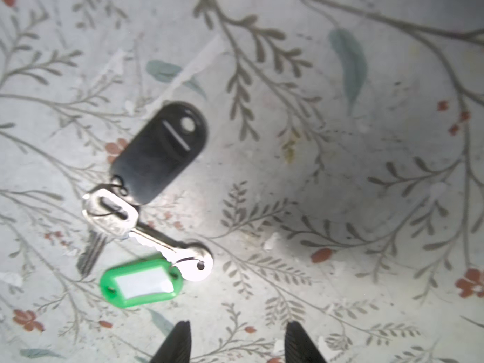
Suppose someone pokes the black oval fob @ (168, 143) so it slides left in the picture; does it go toward the centre or away from the centre of the frame?
=> away from the centre
Would the black oval fob @ (168, 143) appear on the right or left if this photo were shown unmirrored?
=> left
